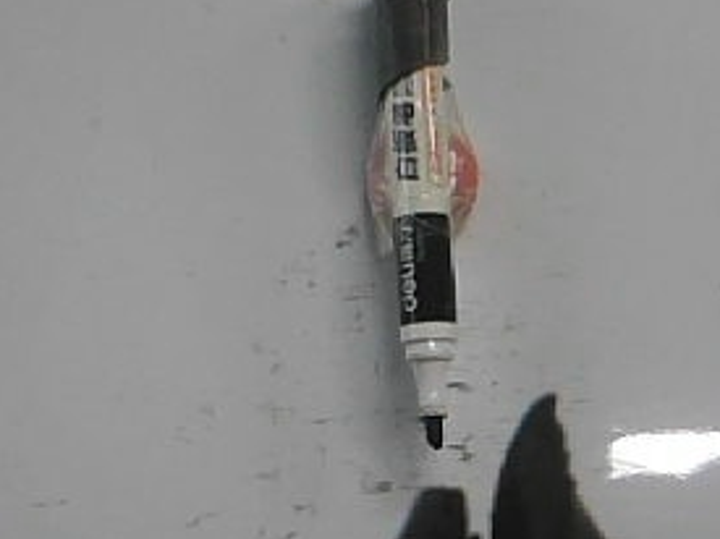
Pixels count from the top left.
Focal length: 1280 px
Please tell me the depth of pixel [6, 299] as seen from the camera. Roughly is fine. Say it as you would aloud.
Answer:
fourteen inches
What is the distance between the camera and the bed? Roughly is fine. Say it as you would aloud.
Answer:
bed not found
